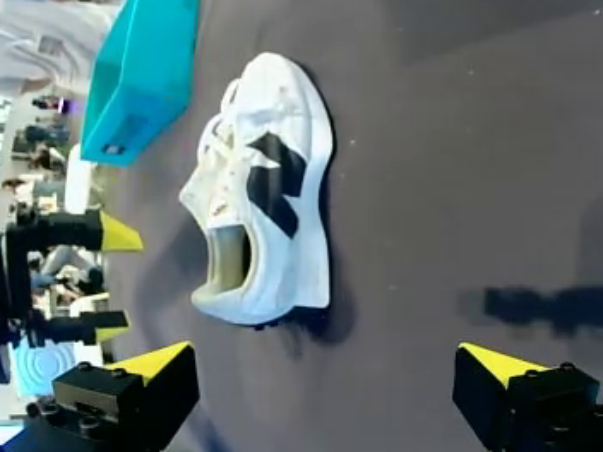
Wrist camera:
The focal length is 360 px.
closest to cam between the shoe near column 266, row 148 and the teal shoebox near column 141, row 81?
The shoe.
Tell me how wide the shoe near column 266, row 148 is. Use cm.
13.3 cm.
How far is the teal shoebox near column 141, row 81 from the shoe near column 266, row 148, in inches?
14.1 in.
